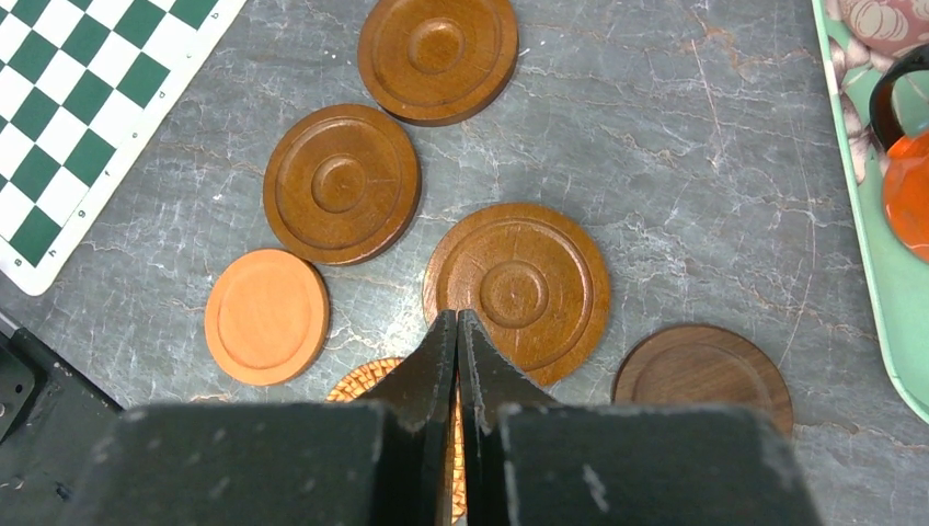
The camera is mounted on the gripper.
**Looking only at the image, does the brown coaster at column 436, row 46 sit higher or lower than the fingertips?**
In the image, the brown coaster at column 436, row 46 appears higher than the fingertips.

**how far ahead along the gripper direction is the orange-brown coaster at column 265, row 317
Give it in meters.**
Around 0.089 meters forward.

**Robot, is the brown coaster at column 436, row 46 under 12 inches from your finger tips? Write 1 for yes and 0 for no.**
1

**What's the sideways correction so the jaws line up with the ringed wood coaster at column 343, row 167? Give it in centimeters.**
Just about 7.9 centimeters left.

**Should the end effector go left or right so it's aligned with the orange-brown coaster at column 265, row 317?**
The answer is left.

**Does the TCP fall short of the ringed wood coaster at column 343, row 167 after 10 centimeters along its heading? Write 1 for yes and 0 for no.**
1

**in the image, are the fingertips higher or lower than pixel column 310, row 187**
The fingertips are lower in the image.

